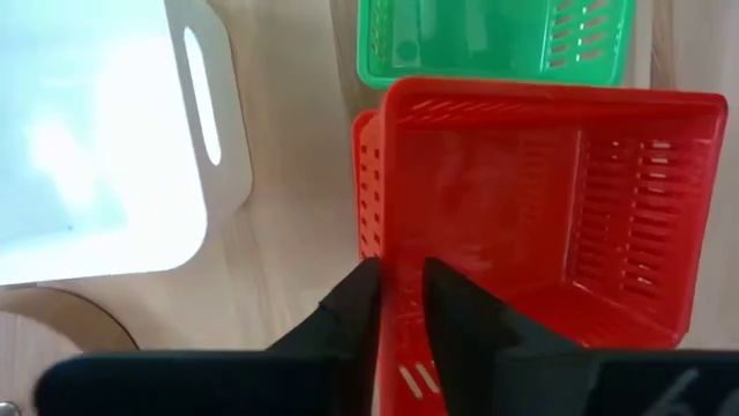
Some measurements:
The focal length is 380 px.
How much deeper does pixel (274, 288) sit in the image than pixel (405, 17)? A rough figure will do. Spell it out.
Four centimetres
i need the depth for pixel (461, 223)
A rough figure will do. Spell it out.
Seventeen centimetres
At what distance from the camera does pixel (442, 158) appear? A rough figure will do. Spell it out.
Sixteen centimetres
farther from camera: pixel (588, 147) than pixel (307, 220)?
No
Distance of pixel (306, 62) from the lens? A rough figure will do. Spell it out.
Twenty-two centimetres
